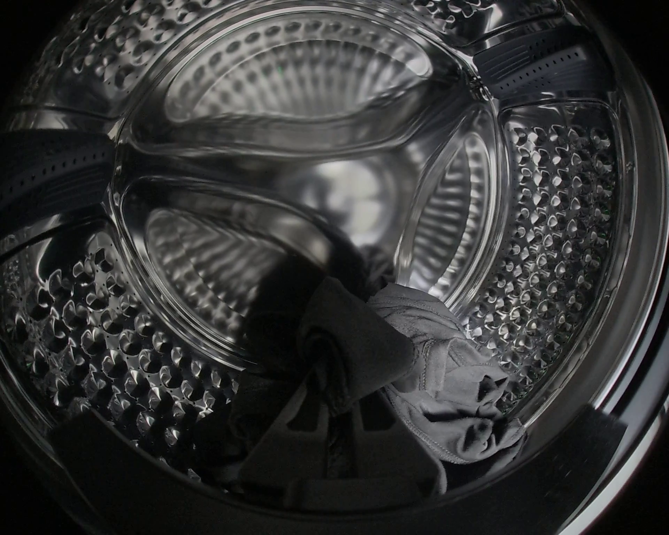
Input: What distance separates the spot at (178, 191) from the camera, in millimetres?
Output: 122 mm
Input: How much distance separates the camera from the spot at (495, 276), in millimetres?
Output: 230 mm
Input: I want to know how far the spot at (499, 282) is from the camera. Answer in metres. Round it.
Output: 0.22 m
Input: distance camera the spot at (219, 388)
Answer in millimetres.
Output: 168 mm
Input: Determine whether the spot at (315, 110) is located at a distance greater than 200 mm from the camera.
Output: No
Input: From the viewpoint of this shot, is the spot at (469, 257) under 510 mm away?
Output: Yes
